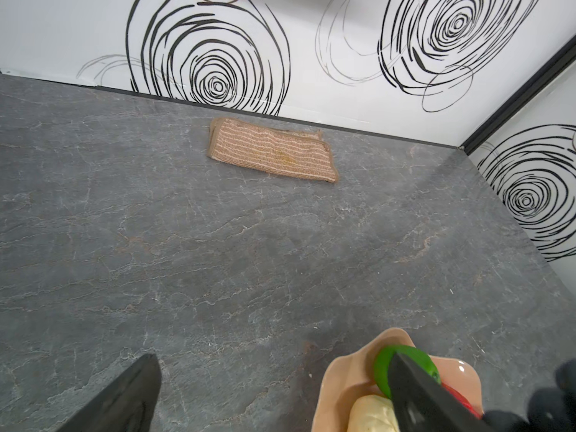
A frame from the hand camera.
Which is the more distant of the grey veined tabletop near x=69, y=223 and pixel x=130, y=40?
Pixel x=130, y=40 lies farther out.
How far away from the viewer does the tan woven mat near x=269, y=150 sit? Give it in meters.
The depth is 0.489m.
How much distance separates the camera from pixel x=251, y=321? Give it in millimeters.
Around 317mm.
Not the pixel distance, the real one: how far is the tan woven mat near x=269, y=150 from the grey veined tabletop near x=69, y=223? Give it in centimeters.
Looks like 32.4cm.
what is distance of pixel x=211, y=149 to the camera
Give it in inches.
The depth is 17.3in.
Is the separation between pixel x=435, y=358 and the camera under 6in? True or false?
False
